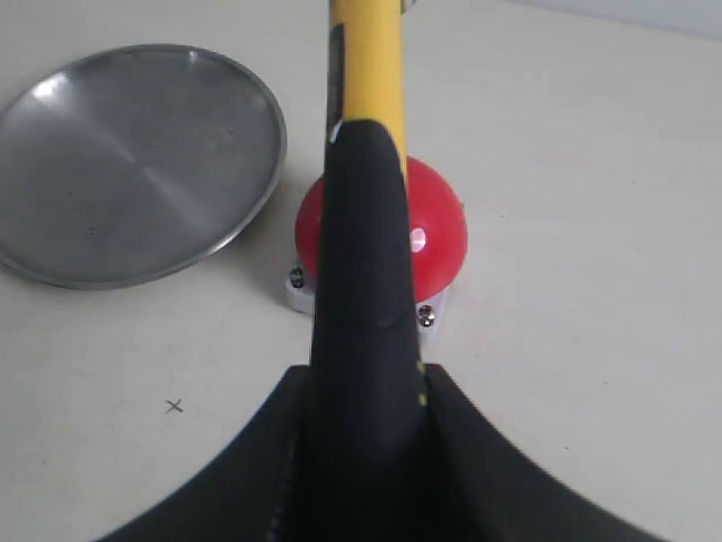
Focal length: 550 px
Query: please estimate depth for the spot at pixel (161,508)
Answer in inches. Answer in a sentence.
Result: Measured from the camera, the spot at pixel (161,508) is 2.7 inches away.
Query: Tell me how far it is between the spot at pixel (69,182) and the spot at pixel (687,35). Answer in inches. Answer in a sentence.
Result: Measured point to point, the spot at pixel (69,182) and the spot at pixel (687,35) are 18.8 inches apart.
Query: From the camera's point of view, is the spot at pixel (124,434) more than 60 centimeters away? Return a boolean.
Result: false
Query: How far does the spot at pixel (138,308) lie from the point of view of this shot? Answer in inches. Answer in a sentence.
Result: From the lens, the spot at pixel (138,308) is about 13.0 inches away.
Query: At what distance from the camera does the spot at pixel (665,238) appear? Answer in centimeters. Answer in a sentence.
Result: The depth of the spot at pixel (665,238) is 34.5 centimeters.
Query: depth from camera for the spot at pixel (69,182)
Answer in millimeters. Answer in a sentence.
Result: The range from the camera to the spot at pixel (69,182) is 376 millimeters.
